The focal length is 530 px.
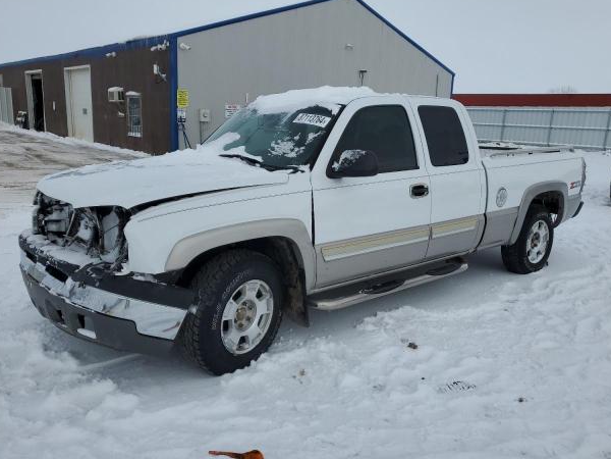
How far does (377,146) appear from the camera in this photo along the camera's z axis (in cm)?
424

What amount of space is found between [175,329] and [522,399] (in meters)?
2.22

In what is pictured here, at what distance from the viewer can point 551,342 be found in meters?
4.20

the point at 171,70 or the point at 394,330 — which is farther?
the point at 171,70

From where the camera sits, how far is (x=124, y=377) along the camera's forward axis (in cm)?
358

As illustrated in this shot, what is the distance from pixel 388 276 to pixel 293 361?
3.97ft

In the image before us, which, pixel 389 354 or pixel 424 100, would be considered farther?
pixel 424 100

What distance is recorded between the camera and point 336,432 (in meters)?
2.99

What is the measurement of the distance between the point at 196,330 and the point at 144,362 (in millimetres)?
740

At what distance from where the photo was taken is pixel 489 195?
5.13 metres

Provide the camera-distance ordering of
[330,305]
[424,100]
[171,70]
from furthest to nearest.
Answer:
[171,70] > [424,100] > [330,305]

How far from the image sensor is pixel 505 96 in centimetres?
3196

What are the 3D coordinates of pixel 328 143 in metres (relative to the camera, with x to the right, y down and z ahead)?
(0.17, -0.63, 3.91)

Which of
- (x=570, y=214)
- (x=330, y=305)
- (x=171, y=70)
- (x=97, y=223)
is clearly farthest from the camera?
(x=171, y=70)

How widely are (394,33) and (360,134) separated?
61.3ft

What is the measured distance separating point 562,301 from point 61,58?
23247 mm

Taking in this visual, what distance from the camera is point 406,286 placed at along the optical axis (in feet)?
14.7

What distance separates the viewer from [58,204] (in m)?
3.77

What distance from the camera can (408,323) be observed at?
4.53 meters

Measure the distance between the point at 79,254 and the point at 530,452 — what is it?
289 cm

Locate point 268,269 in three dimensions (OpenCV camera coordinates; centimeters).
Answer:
(-25, 27, 364)

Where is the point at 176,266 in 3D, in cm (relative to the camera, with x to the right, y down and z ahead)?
(-76, 22, 317)

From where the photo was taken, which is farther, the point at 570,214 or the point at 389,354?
the point at 570,214
